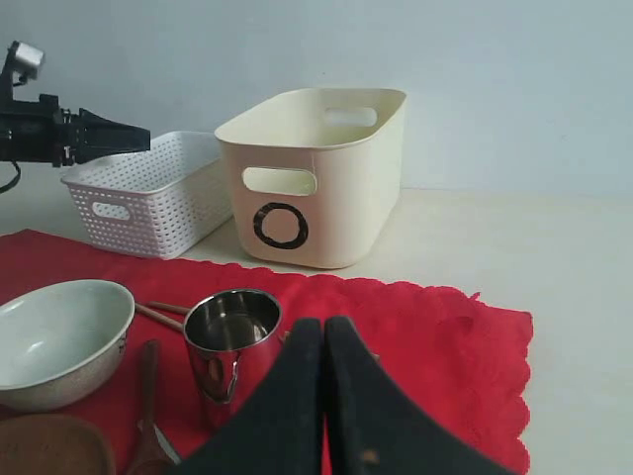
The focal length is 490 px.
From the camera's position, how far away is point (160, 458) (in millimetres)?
322

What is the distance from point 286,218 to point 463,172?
1.006ft

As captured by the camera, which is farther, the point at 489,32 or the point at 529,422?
the point at 489,32

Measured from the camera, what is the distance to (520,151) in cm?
66.3

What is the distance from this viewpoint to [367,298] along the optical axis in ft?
1.56

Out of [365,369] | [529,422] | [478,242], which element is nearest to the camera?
[365,369]

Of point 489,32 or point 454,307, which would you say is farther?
point 489,32

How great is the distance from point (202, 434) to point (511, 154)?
529 millimetres

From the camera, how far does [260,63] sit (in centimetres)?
72.7

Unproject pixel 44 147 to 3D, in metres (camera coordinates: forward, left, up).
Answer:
(0.501, 0.276, 0.072)

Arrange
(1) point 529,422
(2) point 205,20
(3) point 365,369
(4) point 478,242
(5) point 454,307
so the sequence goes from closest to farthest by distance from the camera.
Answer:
(3) point 365,369 < (1) point 529,422 < (5) point 454,307 < (4) point 478,242 < (2) point 205,20

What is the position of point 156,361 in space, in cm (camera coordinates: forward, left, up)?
(41.4, 13.4, -12.1)

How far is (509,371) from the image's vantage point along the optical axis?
1.248 ft

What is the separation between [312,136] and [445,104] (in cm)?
19.1

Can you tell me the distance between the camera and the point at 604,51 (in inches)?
22.92

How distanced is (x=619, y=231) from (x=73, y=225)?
711 millimetres

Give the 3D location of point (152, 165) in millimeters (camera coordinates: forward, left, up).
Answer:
(706, 235, 76)

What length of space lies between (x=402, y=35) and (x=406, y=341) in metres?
0.41

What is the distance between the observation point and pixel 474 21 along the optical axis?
0.61 m

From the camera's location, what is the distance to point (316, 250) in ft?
1.74

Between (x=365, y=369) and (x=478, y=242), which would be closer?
(x=365, y=369)

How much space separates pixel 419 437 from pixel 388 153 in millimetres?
513

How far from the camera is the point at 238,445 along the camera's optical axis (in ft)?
0.22
